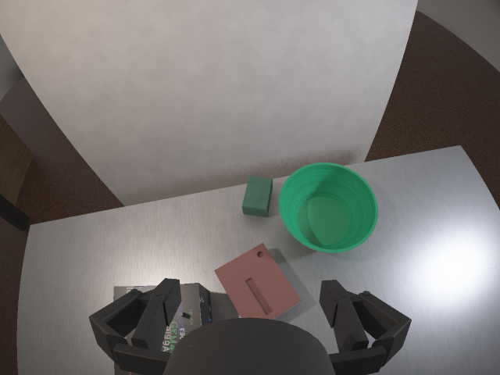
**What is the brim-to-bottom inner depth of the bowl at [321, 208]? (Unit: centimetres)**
5 cm

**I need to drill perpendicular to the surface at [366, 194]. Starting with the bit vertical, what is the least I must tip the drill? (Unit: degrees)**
70°

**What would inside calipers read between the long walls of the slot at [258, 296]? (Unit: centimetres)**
1 cm

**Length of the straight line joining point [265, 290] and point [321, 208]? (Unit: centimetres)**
16 cm

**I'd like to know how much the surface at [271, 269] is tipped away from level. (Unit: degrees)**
0°

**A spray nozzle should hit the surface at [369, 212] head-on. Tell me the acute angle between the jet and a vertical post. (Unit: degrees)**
68°

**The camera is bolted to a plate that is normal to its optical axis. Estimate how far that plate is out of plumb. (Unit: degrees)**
57°

